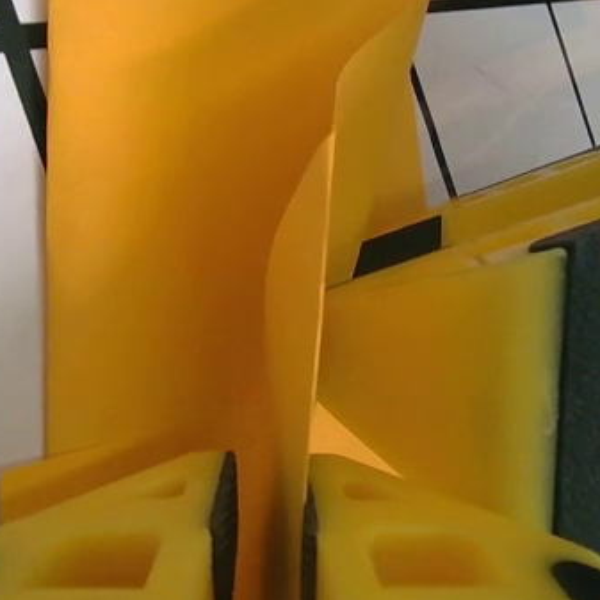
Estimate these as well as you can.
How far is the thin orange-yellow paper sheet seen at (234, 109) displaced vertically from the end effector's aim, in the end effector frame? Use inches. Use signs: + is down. -1.4
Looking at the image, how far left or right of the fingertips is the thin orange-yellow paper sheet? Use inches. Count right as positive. -0.2
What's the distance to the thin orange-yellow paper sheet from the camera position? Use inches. 4.8
